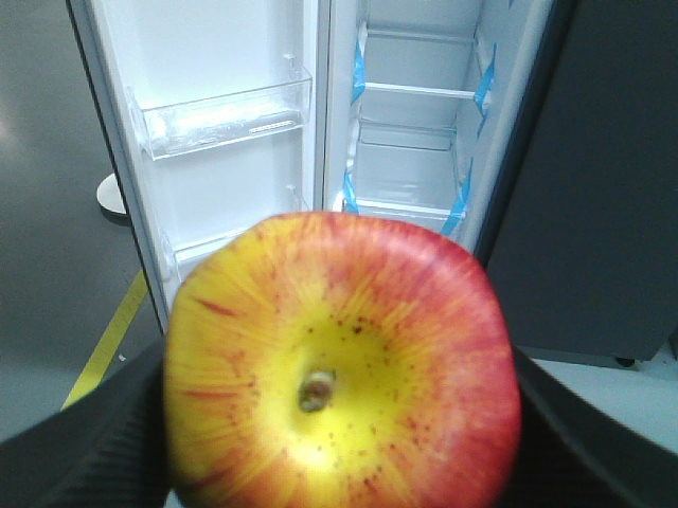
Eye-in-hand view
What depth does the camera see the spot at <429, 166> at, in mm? Looks like 1484 mm.
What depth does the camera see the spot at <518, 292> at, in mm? Looks like 1222 mm.
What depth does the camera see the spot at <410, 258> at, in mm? Looks like 97 mm.
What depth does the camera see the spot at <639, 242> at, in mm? Looks like 1083 mm.
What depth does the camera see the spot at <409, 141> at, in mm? Looks like 1527 mm.
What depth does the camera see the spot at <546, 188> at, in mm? Looks like 1026 mm.
